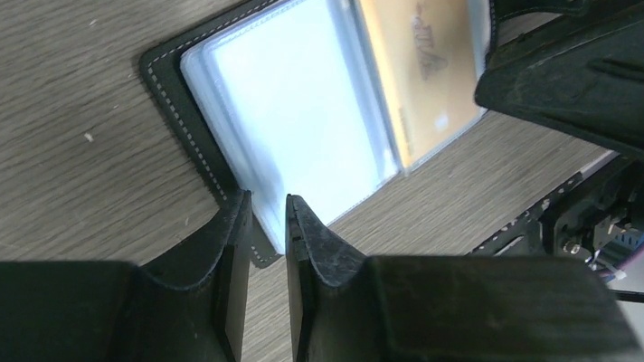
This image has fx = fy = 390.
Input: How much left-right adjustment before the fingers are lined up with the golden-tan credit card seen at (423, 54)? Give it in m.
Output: Should be 0.067 meters to the right.
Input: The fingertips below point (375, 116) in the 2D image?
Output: Yes.
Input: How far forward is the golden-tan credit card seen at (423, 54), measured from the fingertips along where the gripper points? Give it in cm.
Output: That'd be 5.8 centimeters.
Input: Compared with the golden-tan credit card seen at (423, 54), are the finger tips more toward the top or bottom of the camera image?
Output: The finger tips are closer to the bottom edge than the golden-tan credit card seen at (423, 54).
